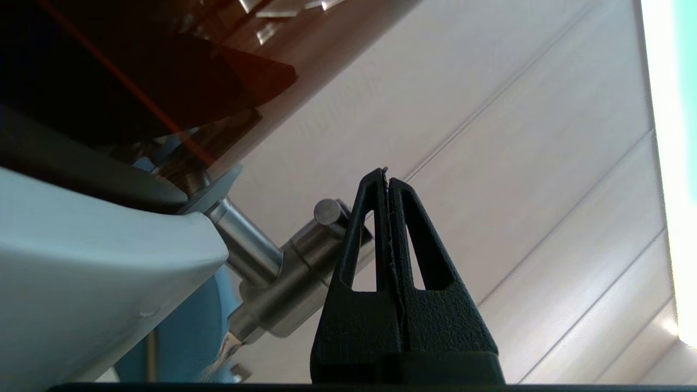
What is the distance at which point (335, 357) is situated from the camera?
0.238 feet

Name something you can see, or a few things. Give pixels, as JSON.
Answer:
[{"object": "dispenser tap", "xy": [283, 286]}]
